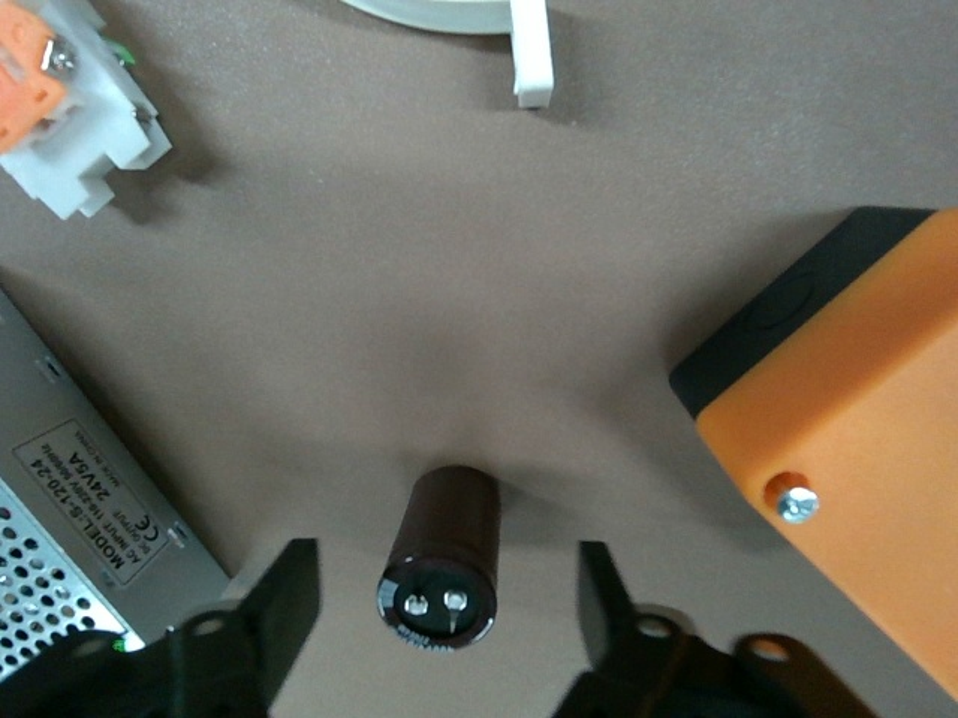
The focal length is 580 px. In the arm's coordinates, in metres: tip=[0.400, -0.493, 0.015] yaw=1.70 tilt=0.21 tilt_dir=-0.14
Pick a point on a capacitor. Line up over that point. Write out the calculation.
Capacitor: pixel (439, 557)
Spot straight below the gripper: (447, 584)
Error right in the picture ≈ 0.001 m
Error up in the picture ≈ 0.024 m
Picture right, in the arm's axes = (cos(yaw), sin(yaw)) = (cos(1.70), sin(1.70)) = (-0.129, 0.992)
Picture up, in the arm's axes = (-sin(yaw), cos(yaw)) = (-0.992, -0.129)
Move = error right × picture right + error up × picture up = 0.001 × (-0.129, 0.992) + 0.024 × (-0.992, -0.129) = (-0.024, -0.002) m
Goal = tip + move = (0.400, -0.493) + (-0.024, -0.002) = (0.376, -0.495) m
Distance to move = √((-0.024)² + (-0.002)²) = 0.024 m
Lined up already (within 0.02 m)? 0.024 ≥ 0.02, so no
